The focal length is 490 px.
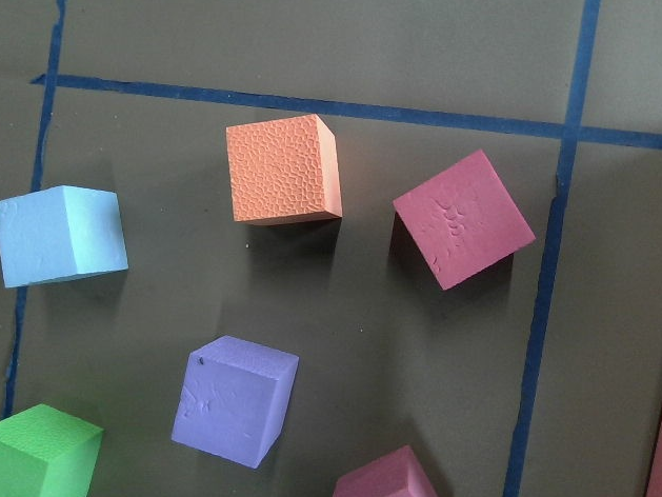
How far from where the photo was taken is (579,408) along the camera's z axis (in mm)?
327

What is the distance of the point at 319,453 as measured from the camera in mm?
359

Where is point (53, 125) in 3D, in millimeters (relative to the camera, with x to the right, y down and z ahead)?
(-227, -100, 396)

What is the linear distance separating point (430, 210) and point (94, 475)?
0.340 meters

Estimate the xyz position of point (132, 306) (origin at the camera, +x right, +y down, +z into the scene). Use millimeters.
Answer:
(-157, 46, 385)

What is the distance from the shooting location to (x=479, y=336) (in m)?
0.338

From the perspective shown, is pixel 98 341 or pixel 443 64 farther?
pixel 98 341

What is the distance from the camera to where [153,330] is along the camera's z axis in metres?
0.382

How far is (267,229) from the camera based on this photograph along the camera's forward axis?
36.4 centimetres

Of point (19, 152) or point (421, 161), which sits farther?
point (19, 152)

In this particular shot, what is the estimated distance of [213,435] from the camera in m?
0.308

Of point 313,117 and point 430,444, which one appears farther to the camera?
point 430,444

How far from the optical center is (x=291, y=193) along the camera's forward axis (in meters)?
0.298

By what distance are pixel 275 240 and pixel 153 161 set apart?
0.117 meters

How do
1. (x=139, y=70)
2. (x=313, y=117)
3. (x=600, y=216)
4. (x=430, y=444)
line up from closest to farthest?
(x=313, y=117) → (x=600, y=216) → (x=430, y=444) → (x=139, y=70)

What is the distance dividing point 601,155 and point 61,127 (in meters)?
0.407

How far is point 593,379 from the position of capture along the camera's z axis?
325mm

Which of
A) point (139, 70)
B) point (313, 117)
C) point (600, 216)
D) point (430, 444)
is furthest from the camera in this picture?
point (139, 70)

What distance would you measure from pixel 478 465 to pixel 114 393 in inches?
11.09

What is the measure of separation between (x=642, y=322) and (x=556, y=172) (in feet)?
0.373

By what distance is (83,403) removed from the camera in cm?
39.3

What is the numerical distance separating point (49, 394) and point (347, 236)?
278 millimetres

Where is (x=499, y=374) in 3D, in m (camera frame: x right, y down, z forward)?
(0.116, 0.087, 0.336)
